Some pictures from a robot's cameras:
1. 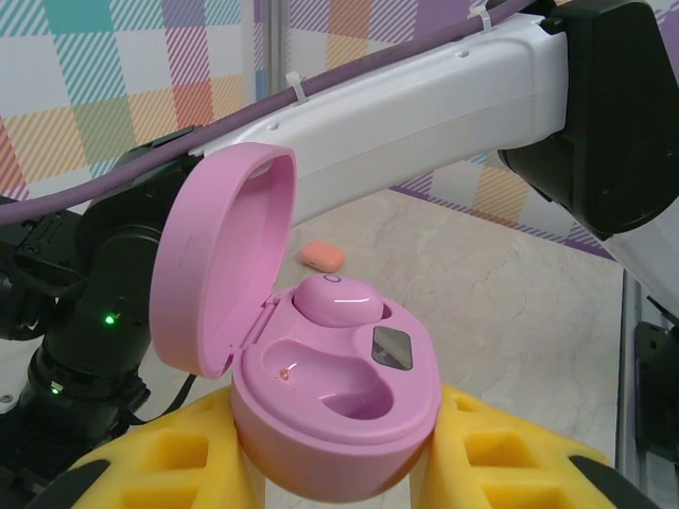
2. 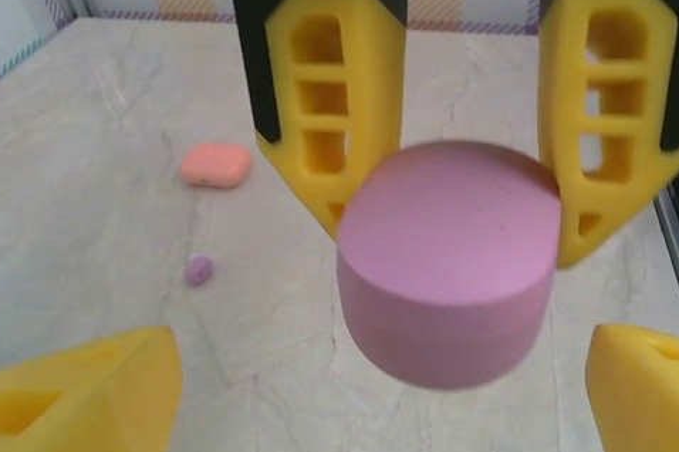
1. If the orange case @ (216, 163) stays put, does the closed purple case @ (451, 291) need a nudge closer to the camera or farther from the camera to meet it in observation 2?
farther
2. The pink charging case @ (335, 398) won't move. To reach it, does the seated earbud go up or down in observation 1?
down
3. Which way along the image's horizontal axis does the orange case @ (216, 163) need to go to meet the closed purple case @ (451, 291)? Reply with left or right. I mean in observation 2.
right
